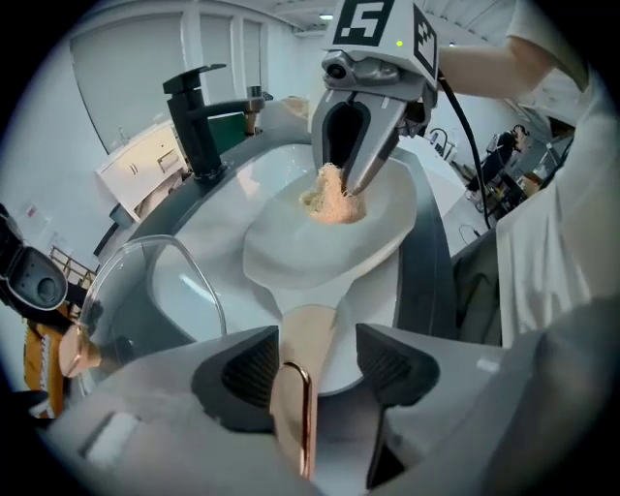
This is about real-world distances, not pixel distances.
A straight line from point (268, 135) to point (211, 188) would be 26.6 cm long.
The range from the camera to point (243, 123) is 185.5 cm.
Point (280, 124) is farther from the camera than point (268, 135) by 58.9 cm.
Point (258, 146) has a depth from the camera of 29.3 cm.
Comparing point (259, 145) with point (318, 121), the nearer to the camera is point (318, 121).
The distance between the lens and point (211, 188) is 20.7 cm.
